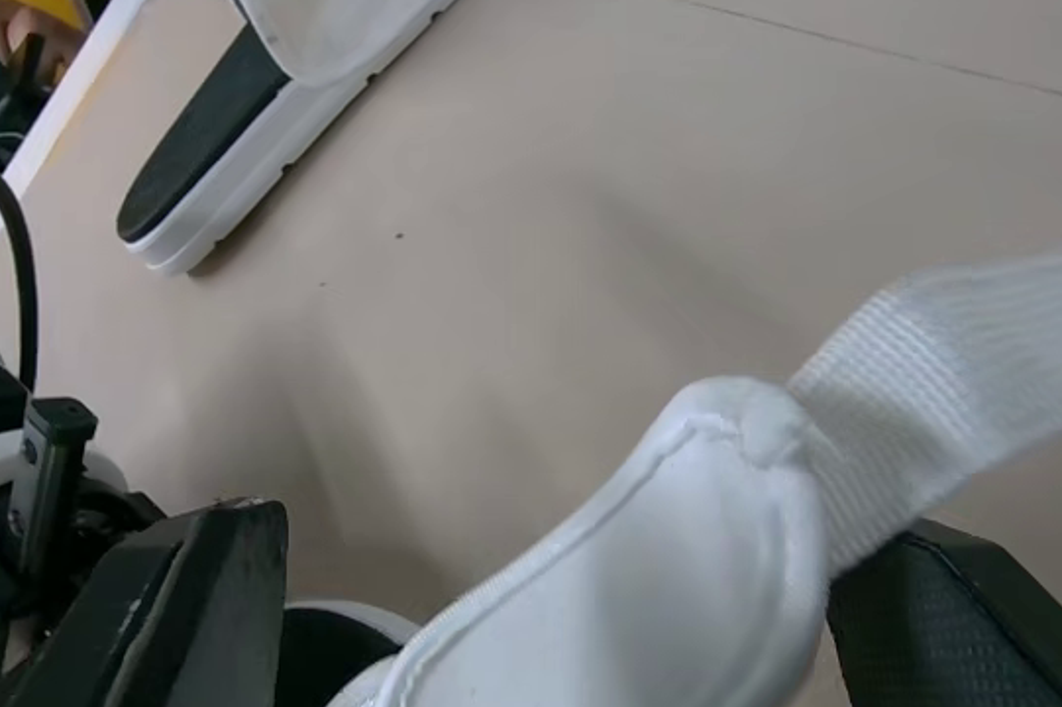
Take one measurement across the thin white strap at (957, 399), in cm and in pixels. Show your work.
Physical size: about 2.0 cm
Edge pixels: (890, 289), (997, 463)
Size in pixels = sqrt((997 - 890)^2 + (463 - 289)^2) = 204 px
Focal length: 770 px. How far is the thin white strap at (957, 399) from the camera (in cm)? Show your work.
Depth = focal length * physical size / size in pixels = 770 * 2.0 / 204 = 7.5 cm
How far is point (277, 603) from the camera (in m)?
0.090
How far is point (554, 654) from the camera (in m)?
0.074
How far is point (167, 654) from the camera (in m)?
0.061
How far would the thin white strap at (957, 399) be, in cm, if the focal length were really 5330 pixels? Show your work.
Depth = focal length * physical size / size in pixels = 5330 * 2.0 / 204 = 52.3 cm
